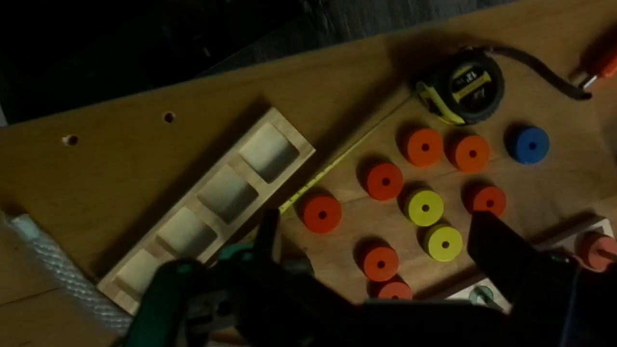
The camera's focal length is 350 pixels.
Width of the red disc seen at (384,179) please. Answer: Approx. 3.5 centimeters.
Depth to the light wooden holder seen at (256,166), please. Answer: Approx. 31.8 centimeters.
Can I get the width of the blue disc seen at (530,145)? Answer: Approx. 3.9 centimeters.
